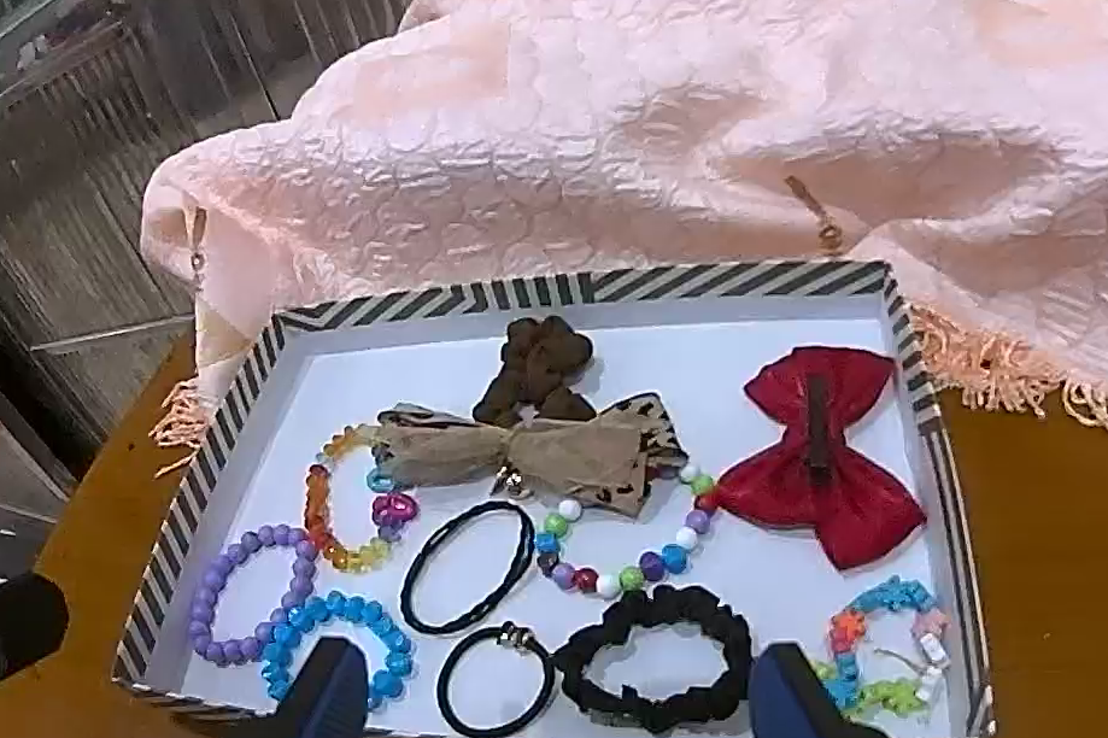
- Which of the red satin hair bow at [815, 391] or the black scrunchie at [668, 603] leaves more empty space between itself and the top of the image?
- The black scrunchie.
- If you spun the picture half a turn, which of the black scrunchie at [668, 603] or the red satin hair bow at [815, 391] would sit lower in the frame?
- The red satin hair bow.
